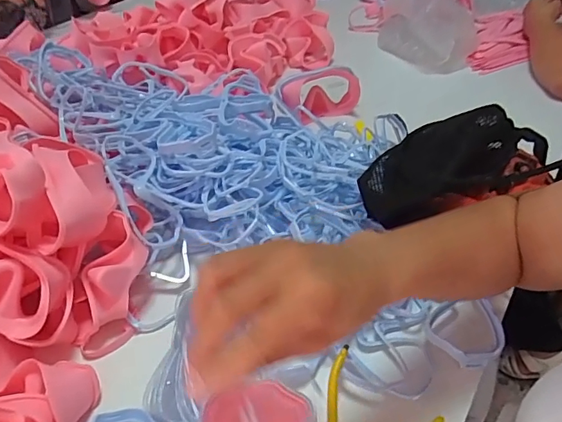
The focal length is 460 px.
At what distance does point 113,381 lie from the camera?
1.562 feet

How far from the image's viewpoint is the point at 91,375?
0.443 meters

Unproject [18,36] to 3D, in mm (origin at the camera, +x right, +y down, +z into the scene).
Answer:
(-606, -404, 1066)

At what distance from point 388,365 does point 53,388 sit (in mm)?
307

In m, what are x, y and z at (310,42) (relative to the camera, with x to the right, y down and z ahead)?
(0.064, -0.359, 0.984)

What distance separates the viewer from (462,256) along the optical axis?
0.346m

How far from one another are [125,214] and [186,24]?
0.537 m

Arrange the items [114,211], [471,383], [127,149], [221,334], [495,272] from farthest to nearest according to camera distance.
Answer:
[127,149] > [114,211] > [471,383] > [495,272] > [221,334]

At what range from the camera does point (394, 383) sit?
0.433 meters

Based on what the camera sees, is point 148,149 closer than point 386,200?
No

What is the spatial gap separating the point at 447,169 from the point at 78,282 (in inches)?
16.06

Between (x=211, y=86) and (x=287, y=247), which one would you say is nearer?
(x=287, y=247)

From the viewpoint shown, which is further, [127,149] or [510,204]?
[127,149]

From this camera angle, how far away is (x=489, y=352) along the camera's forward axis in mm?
447

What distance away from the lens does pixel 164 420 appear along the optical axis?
0.415 m

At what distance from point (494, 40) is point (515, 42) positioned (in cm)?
4.4

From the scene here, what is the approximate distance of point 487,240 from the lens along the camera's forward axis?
0.369 metres

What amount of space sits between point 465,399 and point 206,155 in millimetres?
381

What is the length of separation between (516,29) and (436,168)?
0.790 meters

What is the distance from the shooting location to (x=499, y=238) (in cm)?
37.3

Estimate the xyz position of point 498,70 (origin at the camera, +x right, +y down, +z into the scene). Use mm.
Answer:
(447, -290, 950)

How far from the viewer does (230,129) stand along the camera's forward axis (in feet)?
1.993

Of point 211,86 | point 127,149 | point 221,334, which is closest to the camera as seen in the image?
point 221,334
